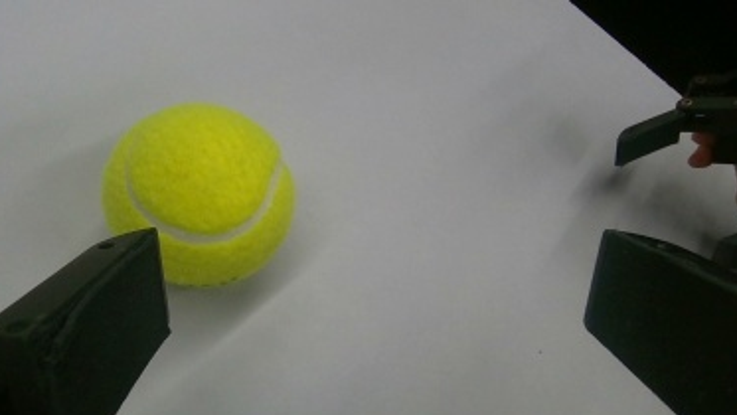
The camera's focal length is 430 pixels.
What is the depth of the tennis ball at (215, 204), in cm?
14.0
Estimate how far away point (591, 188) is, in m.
0.29
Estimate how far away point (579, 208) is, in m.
0.28
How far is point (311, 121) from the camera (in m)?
0.24
